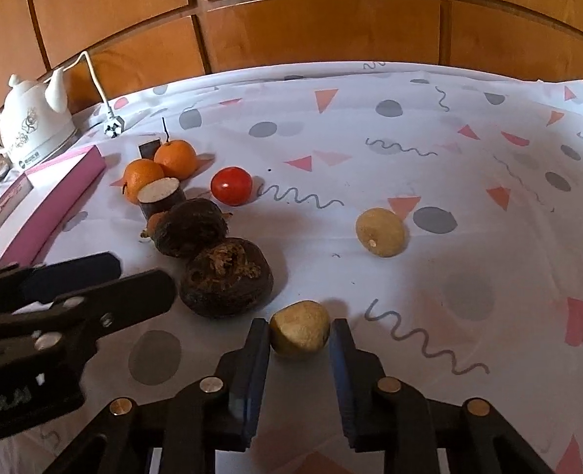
Who's closer to the camera, pixel (255,147) or pixel (556,257)?
Answer:
pixel (556,257)
Length of the straight line joining pixel (270,118) and the tabletop at (477,277)? Use mm. Write numbers in words.
Answer:
two hundred sixty-seven millimetres
How far off is the tabletop at (477,277) from whoever took this picture? Use mm. Write numbers in words.
Answer:
one hundred forty-six millimetres
